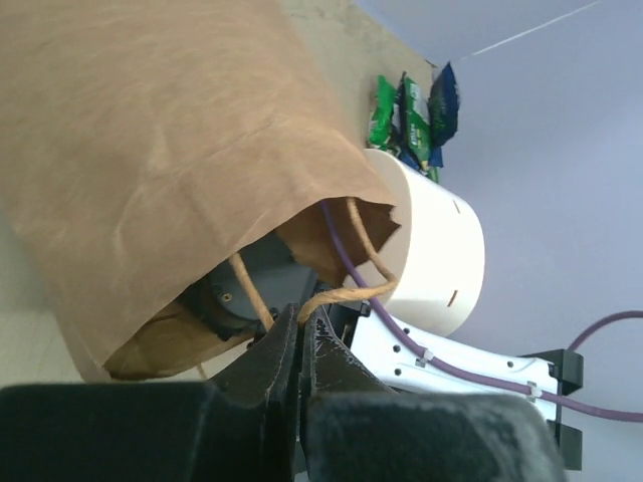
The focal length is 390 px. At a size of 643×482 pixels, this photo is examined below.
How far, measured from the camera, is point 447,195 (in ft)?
1.598

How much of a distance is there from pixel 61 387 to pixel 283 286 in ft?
0.692

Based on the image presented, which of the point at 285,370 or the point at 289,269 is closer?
the point at 285,370

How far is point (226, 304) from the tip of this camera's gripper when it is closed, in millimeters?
92

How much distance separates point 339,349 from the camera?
0.313 feet

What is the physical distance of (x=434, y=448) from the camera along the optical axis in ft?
0.097

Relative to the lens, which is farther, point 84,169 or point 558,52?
point 558,52

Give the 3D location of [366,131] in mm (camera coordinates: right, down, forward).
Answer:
(78, -223, 767)

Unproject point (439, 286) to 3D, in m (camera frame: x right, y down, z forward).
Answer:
(0.125, 0.047, 0.432)

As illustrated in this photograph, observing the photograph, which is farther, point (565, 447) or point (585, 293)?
point (585, 293)

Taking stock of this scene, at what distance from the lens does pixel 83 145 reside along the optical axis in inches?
6.18

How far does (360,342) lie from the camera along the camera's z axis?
0.312 metres

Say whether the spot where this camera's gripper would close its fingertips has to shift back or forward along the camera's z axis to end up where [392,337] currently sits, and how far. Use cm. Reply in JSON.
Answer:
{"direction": "forward", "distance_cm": 17.1}

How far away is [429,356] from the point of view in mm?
312

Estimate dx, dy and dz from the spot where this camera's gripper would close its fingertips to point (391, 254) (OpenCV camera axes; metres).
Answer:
(0.075, -0.014, 0.256)

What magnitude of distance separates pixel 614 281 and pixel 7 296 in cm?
91.1

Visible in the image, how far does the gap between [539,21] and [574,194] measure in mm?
400

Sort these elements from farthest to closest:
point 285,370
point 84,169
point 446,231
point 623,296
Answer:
point 623,296 > point 446,231 > point 84,169 > point 285,370

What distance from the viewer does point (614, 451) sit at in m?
0.703

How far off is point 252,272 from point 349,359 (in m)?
0.155

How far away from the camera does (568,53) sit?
32.28 inches

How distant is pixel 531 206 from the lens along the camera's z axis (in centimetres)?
83.9

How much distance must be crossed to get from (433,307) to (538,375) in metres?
0.131

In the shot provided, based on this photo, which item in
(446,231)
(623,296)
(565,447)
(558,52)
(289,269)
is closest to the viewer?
(289,269)

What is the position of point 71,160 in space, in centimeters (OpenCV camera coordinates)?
(-10.4, -3.4, 15.7)

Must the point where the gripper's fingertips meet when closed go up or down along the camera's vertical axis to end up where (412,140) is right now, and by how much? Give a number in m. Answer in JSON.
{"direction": "up", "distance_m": 0.223}

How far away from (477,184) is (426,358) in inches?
28.19
